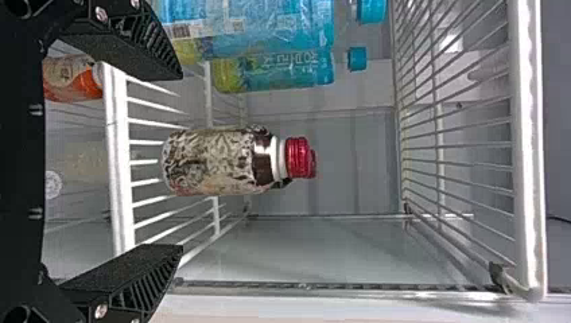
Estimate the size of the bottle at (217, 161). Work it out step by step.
Physical span ~ 13.4 cm
Edges: (162, 164), (312, 156)
Span in the image = sqrt((312 - 162)**2 + (164 - 156)**2) = 150 px
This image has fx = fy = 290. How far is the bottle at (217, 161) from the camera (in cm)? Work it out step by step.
Distance from the camera = focal length * physical span / span in the image = 290 * 13.4 / 150 = 25.9 cm
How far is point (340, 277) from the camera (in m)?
0.261
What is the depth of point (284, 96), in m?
0.540
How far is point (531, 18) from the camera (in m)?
0.179
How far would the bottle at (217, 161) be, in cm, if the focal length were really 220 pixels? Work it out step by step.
Distance from the camera = focal length * physical span / span in the image = 220 * 13.4 / 150 = 19.7 cm
